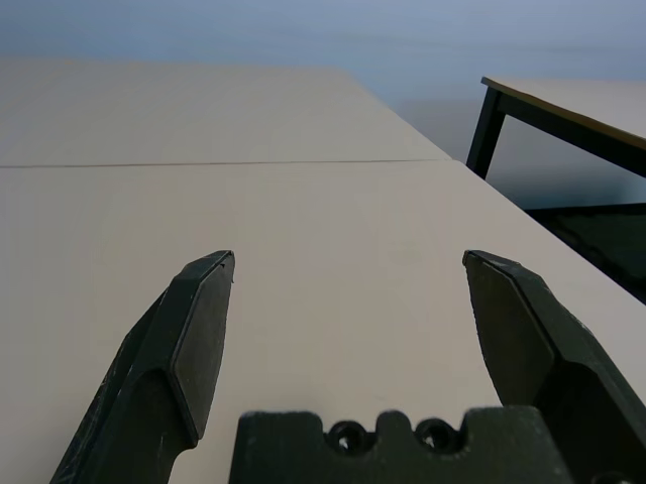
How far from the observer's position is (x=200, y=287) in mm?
97

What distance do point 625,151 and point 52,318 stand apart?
101.7cm

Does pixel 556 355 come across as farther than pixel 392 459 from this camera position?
Yes

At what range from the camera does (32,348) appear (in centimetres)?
22.3

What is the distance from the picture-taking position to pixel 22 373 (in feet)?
0.682

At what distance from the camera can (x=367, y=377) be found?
22.2cm

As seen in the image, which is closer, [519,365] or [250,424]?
[250,424]

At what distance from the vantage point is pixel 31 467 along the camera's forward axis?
0.552 ft

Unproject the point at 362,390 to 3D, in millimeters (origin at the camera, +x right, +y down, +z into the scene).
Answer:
(25, 81, 215)

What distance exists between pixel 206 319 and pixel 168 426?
2.6 cm

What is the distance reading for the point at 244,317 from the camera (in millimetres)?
254

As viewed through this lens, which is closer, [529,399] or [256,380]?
[529,399]

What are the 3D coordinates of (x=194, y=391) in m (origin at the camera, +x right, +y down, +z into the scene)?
(-0.027, 0.033, 0.086)

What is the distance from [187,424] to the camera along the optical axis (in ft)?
0.275

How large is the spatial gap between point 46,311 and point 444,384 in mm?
245

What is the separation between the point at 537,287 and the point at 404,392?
0.138 meters

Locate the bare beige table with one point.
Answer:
(333,212)

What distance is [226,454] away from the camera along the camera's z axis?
179mm
